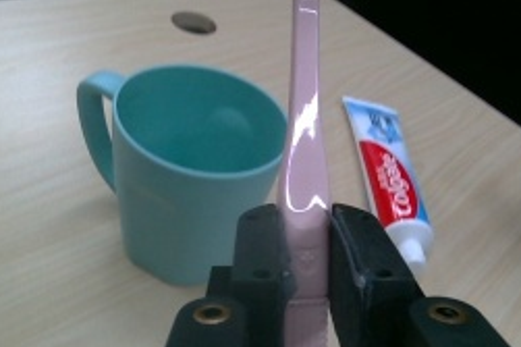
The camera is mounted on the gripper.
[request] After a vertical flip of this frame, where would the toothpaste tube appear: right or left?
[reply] right
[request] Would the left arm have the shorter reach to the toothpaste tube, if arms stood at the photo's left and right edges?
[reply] no
